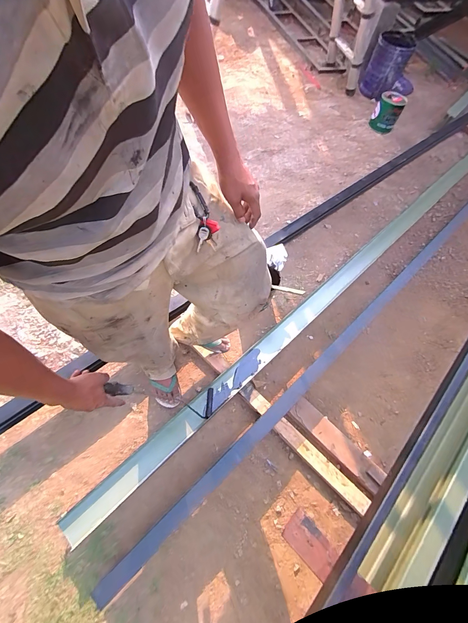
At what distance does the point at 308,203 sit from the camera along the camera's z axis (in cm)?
173.3

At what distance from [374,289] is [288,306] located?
1.593ft

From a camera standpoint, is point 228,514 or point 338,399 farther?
point 338,399

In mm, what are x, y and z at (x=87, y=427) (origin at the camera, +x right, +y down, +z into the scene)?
(-567, 453, 1105)

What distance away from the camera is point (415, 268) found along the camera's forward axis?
1508 millimetres

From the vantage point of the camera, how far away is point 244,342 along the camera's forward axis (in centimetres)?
129.7

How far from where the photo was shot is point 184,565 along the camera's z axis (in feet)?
3.101

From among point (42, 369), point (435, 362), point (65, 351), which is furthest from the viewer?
point (435, 362)

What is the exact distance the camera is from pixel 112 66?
183mm

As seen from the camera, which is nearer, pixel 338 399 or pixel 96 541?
pixel 96 541

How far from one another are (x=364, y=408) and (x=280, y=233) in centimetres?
91.4

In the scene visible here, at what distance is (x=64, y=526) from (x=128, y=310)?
2.710 ft

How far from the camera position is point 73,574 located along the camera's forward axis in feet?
2.920

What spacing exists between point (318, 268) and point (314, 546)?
115.9cm

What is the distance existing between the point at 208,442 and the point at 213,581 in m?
0.421

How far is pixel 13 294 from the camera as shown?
1.297 m

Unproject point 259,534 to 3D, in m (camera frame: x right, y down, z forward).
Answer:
(0.092, 0.797, 1.016)

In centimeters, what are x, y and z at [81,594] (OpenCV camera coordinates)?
(-48.3, 89.5, 89.8)

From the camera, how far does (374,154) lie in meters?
2.046

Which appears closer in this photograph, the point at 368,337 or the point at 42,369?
the point at 42,369

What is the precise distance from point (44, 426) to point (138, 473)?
0.417 meters

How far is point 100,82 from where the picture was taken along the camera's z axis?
18.6 cm

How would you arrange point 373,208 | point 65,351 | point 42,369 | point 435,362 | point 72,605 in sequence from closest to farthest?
point 42,369, point 72,605, point 65,351, point 435,362, point 373,208
